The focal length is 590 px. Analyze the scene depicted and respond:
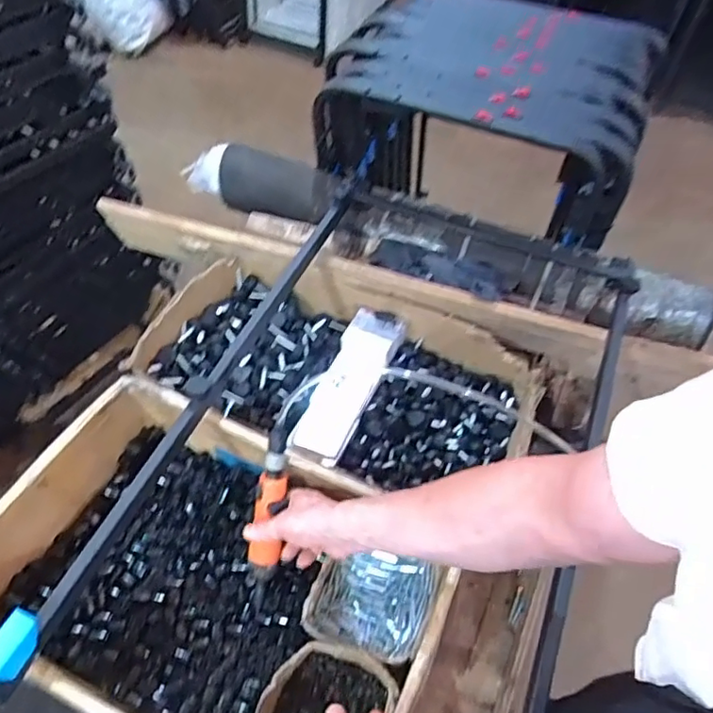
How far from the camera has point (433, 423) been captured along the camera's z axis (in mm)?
930

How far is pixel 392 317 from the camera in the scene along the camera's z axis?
3.229 ft

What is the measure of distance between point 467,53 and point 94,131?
3.096 ft

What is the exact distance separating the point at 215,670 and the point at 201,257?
0.670 meters

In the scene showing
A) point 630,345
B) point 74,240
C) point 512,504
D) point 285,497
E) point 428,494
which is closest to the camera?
point 512,504

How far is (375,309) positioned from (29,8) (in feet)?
3.157

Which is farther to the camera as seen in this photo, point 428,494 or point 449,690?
point 449,690

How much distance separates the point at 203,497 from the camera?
83.6 centimetres

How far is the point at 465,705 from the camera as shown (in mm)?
784

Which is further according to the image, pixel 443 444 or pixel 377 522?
pixel 443 444

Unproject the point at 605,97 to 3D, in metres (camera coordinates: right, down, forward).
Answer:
(0.384, -0.400, 0.919)

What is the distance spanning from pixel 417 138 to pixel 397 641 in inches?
46.72

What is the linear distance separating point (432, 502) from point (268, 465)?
256 mm

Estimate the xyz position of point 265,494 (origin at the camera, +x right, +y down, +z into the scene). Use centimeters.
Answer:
(-11.6, 17.6, 74.2)

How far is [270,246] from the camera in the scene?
1009 mm

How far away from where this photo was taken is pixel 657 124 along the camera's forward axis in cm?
230.4

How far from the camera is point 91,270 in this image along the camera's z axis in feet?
5.745

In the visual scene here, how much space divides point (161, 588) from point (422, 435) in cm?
43.6

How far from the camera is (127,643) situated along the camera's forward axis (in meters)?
0.729

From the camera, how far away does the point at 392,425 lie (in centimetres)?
92.0

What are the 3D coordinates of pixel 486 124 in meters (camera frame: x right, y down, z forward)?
(0.191, -0.341, 0.875)

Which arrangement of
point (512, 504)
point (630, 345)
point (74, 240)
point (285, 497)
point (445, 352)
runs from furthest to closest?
point (74, 240) > point (445, 352) > point (630, 345) > point (285, 497) > point (512, 504)

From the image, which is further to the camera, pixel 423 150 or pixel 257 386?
pixel 423 150
